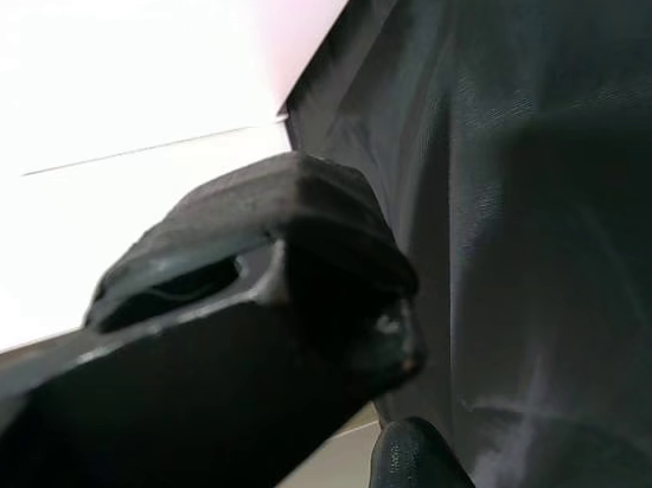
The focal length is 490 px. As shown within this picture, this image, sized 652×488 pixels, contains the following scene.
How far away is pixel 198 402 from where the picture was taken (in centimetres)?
5.4

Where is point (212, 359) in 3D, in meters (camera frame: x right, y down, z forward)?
(-0.013, 0.013, 0.054)

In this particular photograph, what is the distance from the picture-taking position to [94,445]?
0.05m

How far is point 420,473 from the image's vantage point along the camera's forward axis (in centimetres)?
10.0

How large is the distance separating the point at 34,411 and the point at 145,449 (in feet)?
0.04

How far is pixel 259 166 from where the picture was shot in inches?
3.45

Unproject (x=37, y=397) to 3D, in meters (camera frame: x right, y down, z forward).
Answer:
(-0.031, 0.016, 0.052)

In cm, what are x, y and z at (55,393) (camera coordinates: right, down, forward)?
(-2.9, 1.6, 5.2)

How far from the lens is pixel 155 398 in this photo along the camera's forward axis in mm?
54

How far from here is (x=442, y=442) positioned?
10.6 centimetres

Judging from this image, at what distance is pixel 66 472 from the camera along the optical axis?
53 mm

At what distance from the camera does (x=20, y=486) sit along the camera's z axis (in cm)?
4.9

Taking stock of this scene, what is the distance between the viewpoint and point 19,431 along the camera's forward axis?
5.0 centimetres
